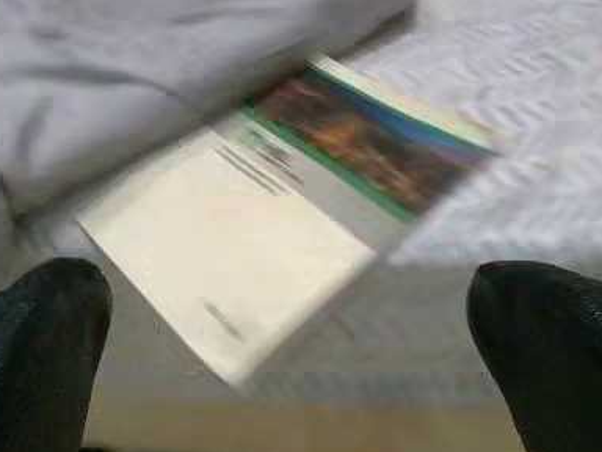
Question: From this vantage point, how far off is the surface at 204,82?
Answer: about 21.0 inches

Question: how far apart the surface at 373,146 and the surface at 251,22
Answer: about 6.5 inches

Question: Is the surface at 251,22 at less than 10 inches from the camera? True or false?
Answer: false

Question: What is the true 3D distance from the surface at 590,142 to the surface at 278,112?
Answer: about 9.9 inches

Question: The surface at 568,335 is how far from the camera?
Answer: about 3.1 inches

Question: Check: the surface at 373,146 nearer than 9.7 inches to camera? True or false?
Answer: false

